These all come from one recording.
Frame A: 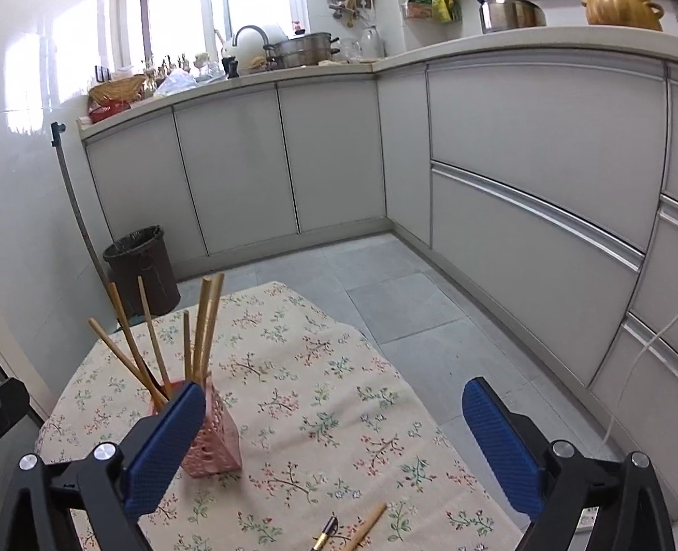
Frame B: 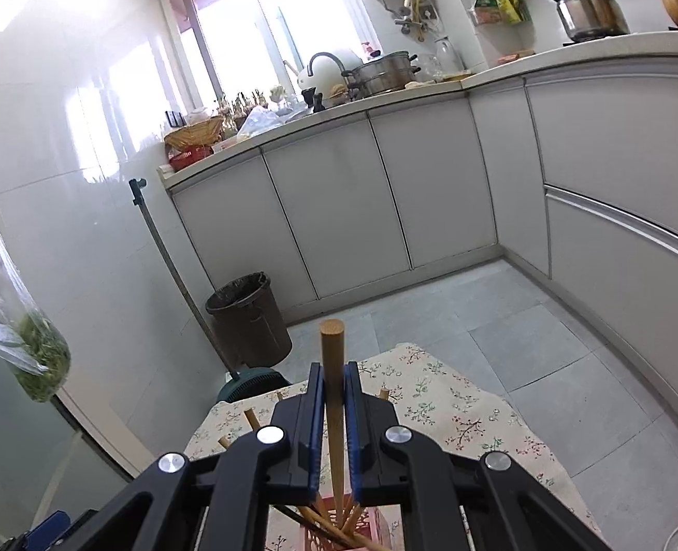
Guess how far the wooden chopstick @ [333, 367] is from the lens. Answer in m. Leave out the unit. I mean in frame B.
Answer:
0.107
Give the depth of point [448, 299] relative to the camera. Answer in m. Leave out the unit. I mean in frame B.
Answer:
1.180
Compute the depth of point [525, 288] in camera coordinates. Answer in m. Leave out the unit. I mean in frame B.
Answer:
1.062
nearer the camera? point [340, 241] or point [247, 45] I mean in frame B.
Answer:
point [340, 241]
